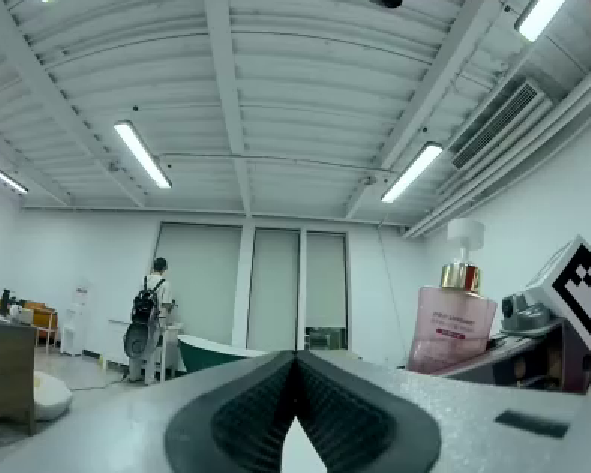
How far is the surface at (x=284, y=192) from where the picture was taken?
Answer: 145.7 in
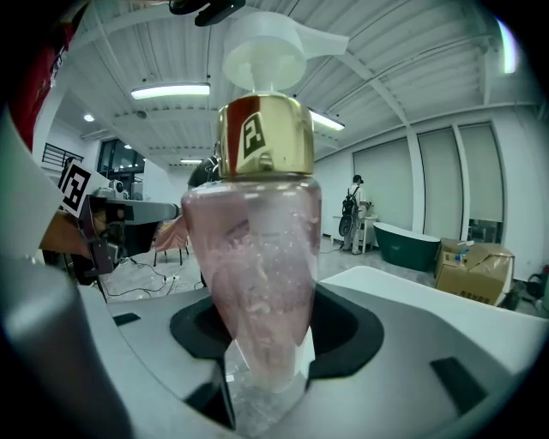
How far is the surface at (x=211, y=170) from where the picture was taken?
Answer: 40.7 in
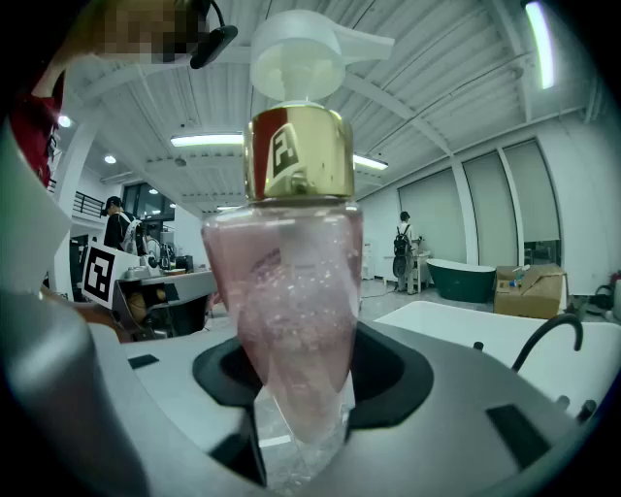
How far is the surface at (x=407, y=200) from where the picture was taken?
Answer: 135.2 in
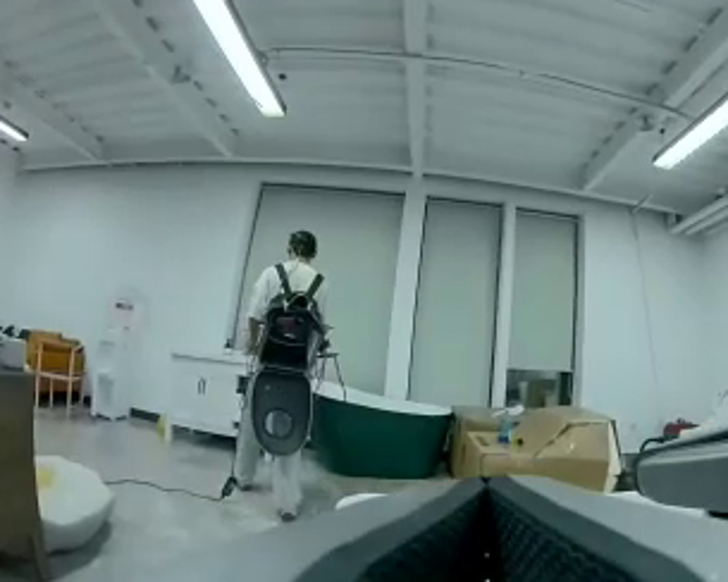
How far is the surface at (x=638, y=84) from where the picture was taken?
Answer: 75.2 in
